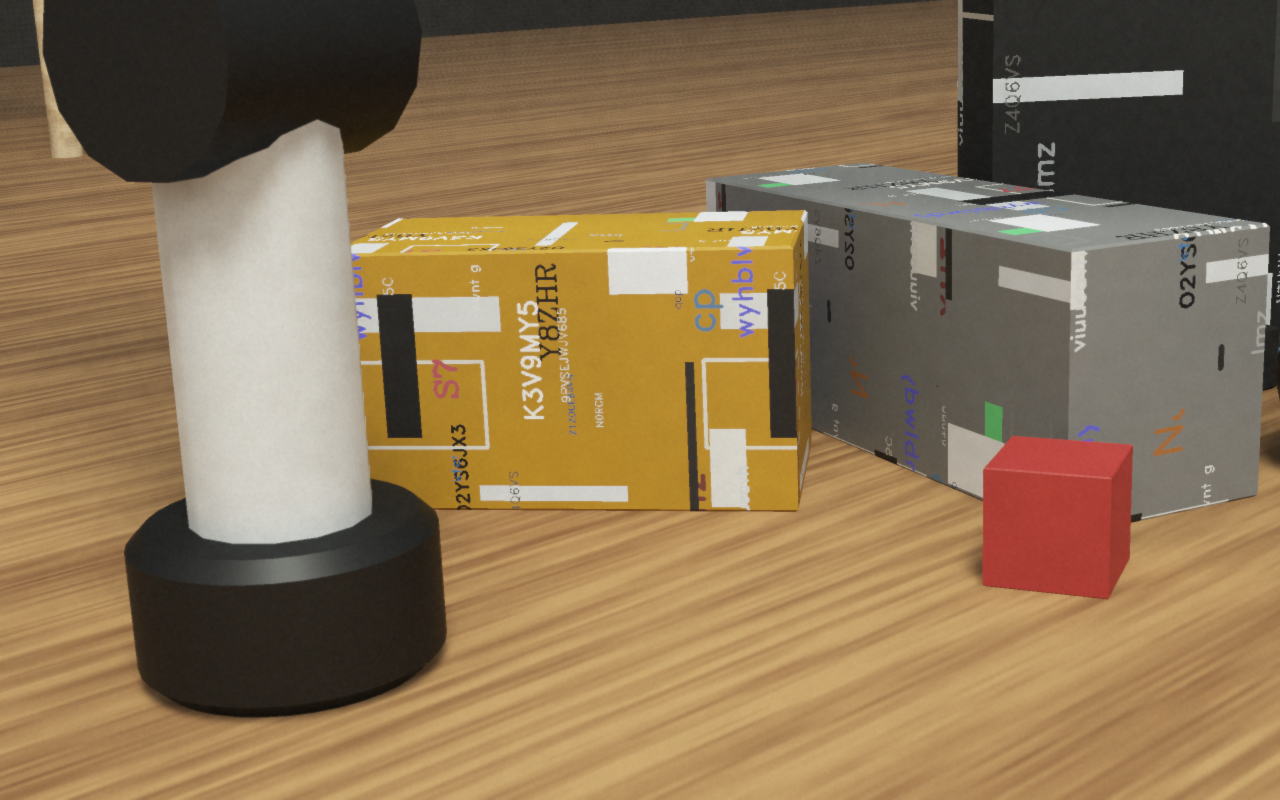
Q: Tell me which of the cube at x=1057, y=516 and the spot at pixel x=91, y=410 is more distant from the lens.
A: the spot at pixel x=91, y=410
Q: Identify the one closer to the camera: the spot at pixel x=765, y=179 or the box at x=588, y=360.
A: the box at x=588, y=360
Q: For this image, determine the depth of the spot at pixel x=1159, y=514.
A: 18.5 inches
